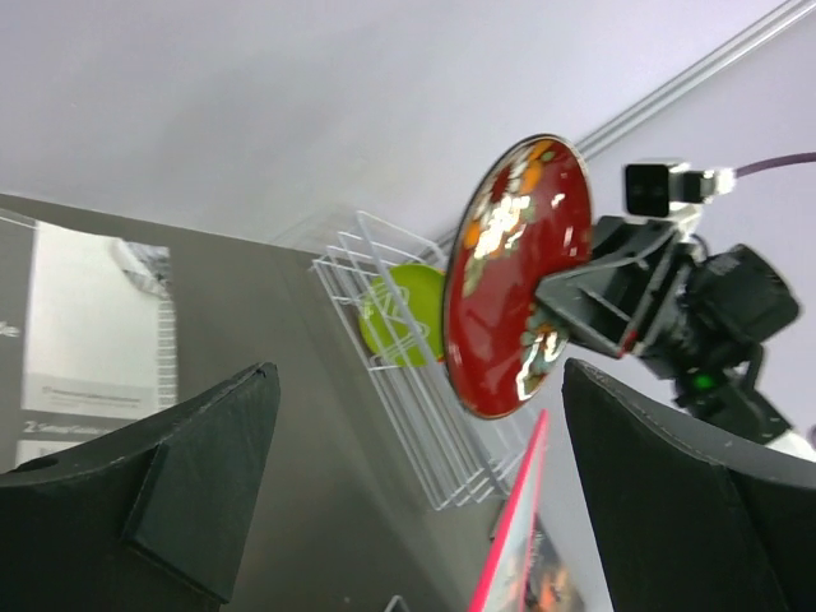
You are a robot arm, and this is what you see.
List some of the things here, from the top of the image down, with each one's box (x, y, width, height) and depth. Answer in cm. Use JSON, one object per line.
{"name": "white dish rack", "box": [314, 212, 224, 298], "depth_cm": 76.4}
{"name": "green plate", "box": [358, 264, 87, 102], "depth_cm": 71.9}

